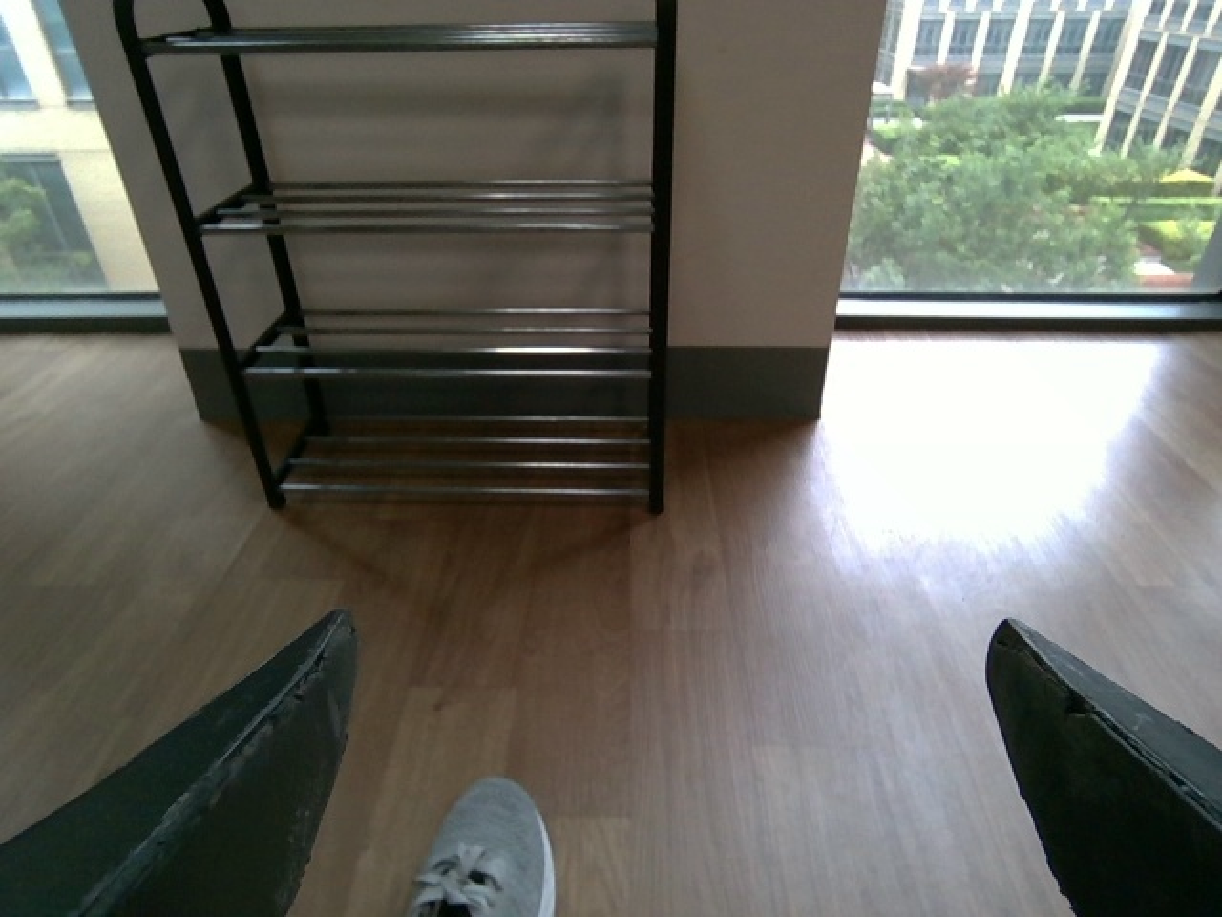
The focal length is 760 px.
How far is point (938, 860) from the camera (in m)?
0.580
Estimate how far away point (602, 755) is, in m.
0.653
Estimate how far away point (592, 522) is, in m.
0.916
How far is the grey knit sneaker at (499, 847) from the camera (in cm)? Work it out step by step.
Physical size ~ 8.4 cm
Opposite edges: (432, 847), (548, 847)
Apparent size = 548 - 432 = 116 px
Depth = focal length * physical size / apparent size = 760 * 8.4 / 116 = 55.0 cm
